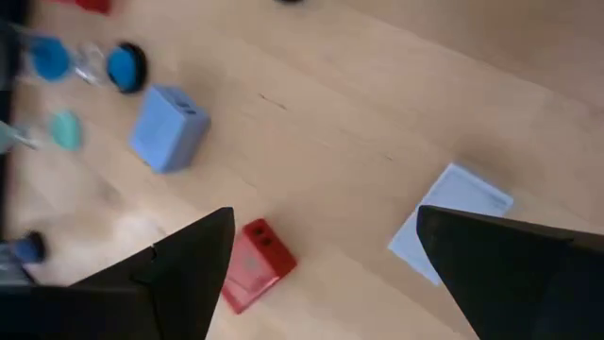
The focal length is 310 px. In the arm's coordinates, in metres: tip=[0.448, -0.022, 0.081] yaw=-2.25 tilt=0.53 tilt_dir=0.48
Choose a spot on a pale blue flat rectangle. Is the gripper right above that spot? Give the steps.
Pale blue flat rectangle: at (462, 192)
Going straight down, the gripper lands at: (388, 179)
Offset right in the picture ~ 0.042 m
Offset up in the picture ~ -0.004 m
Picture right, in the arm's axes = (cos(yaw), sin(yaw)) = (cos(-2.25), sin(-2.25)) = (-0.628, -0.778)
Picture up, in the arm's axes = (-sin(yaw), cos(yaw)) = (0.778, -0.628)
Move = offset right * picture right + offset up * picture up = 0.042 * (-0.628, -0.778) + (-0.004) * (0.778, -0.628) = (-0.029, -0.030) m
Goal = tip + move = (0.448, -0.022) + (-0.029, -0.030) = (0.419, -0.052) m
Distance to move = sqrt((-0.029)**2 + (-0.030)**2) = 0.042 m
Lined up (within 0.02 m)? 0.042 >= 0.02, so no
